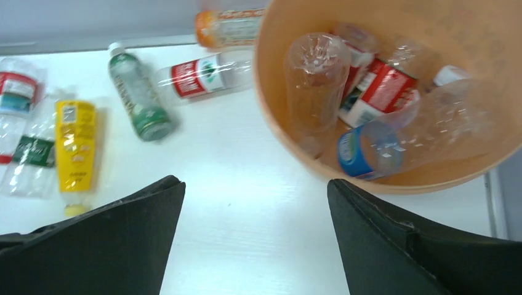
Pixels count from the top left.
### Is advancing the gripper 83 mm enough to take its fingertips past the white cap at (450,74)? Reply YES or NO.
NO

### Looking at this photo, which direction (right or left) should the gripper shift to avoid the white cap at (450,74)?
left

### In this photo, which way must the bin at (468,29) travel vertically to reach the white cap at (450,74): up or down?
down

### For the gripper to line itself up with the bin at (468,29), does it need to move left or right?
right

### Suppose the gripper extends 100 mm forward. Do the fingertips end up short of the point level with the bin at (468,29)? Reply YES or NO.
YES

